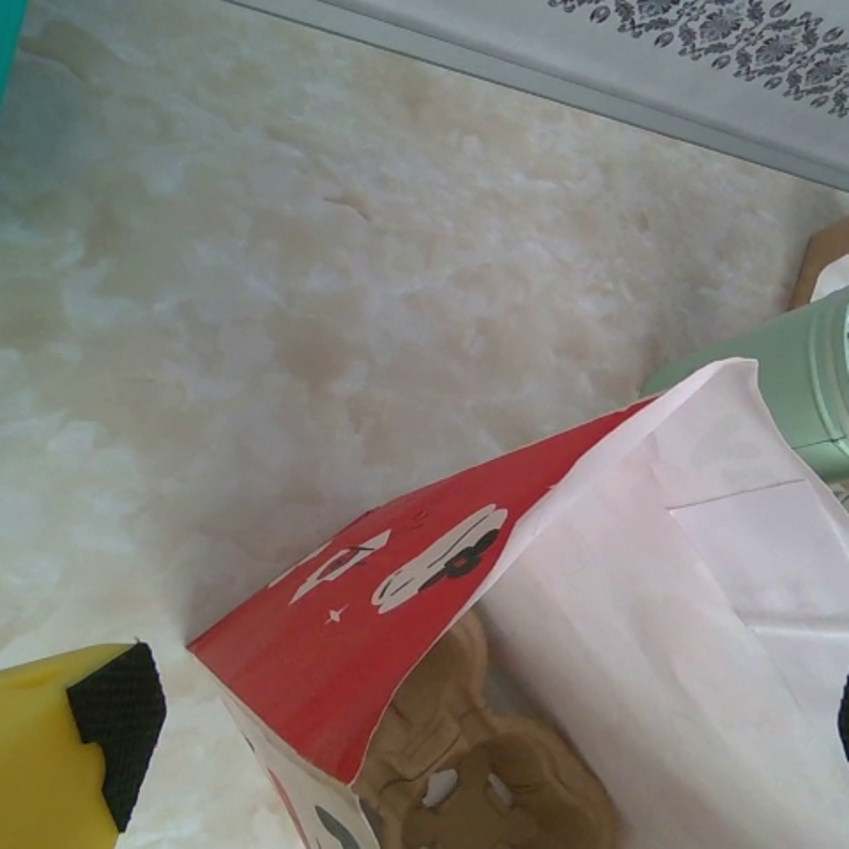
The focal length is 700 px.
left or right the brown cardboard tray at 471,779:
left
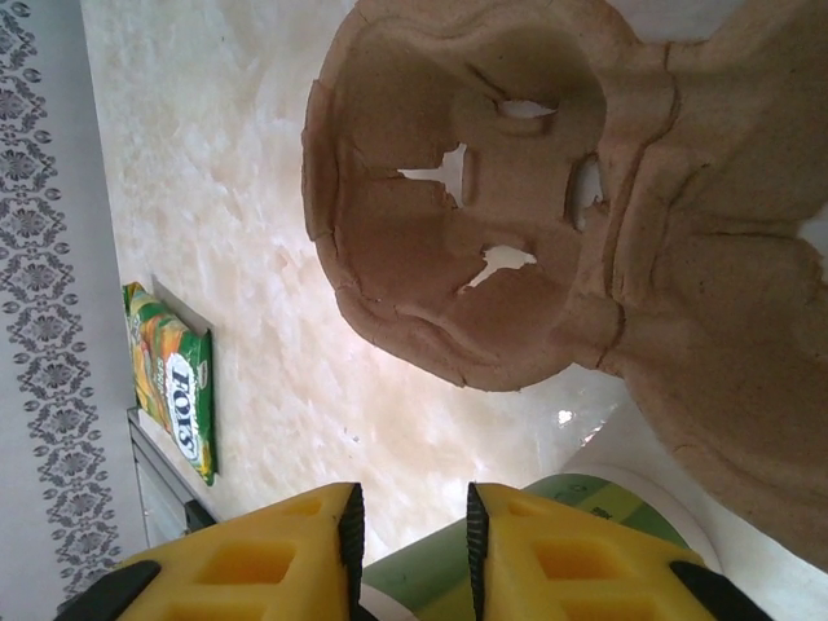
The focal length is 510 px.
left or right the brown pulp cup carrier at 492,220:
right
